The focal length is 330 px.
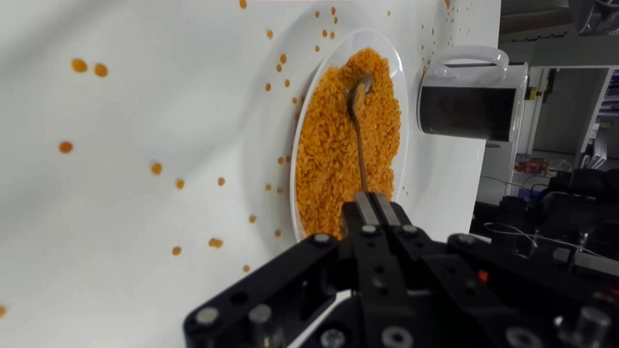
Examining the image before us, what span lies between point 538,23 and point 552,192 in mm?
1387

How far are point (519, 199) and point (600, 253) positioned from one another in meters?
0.444

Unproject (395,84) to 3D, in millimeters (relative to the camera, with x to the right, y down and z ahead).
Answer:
(80, -78, 291)

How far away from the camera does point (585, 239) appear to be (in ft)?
5.298

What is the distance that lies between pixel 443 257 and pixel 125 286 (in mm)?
120

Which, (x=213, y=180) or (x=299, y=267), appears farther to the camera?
(x=213, y=180)

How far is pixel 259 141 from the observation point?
18.1 cm

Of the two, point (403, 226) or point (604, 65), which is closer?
point (403, 226)

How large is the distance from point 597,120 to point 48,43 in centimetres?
305.6

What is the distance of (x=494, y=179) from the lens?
7.919 ft

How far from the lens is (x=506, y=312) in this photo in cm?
7.8

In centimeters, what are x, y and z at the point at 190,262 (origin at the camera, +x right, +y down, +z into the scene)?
(-5.4, 4.2, 15.7)

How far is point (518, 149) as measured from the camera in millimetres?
2533

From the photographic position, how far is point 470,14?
0.542 meters

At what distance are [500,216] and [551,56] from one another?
45.61 inches

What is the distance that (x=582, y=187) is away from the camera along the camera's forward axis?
1639 millimetres

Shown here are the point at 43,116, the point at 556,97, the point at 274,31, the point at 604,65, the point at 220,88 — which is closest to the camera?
the point at 43,116

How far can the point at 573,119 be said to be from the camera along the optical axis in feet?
7.655

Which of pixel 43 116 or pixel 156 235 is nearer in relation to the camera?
pixel 43 116

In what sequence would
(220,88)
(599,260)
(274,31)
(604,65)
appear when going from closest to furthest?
(220,88) < (274,31) < (599,260) < (604,65)

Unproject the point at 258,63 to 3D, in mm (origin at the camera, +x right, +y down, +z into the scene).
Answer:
(-24, -57, 172)

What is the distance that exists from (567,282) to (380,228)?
0.187 ft

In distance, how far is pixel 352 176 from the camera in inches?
9.99
